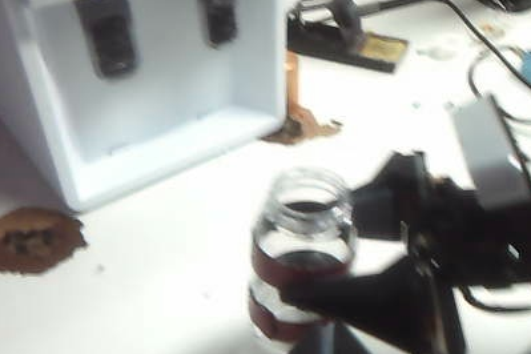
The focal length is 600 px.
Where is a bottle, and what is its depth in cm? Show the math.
Position in the image: (304, 232)
Edges: (252, 254), (352, 259)
Apparent span = √((352 − 252)² + (259 − 254)²) = 100 px
Physical span ≈ 5.7 cm
Distance = focal length × physical span / apparent span = 600 × 5.7 / 100 = 34.2 cm
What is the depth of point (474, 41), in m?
0.874
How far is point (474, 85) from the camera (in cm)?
78.1
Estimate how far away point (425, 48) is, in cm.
86.1
